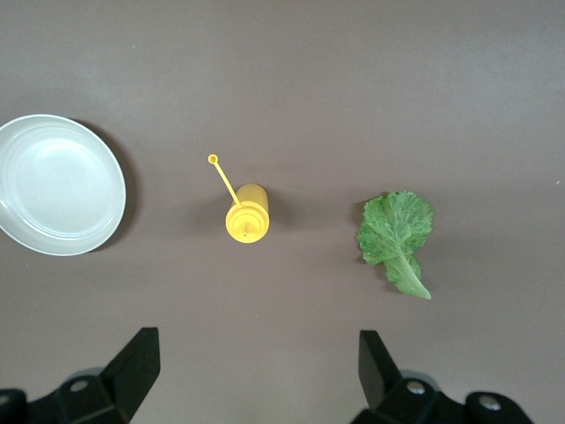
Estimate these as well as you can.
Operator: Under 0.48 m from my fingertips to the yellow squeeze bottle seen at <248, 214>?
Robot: Yep
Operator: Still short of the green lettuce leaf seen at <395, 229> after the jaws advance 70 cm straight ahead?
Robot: Nope
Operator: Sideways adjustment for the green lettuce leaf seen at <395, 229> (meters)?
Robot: My estimate is 0.177 m to the right.
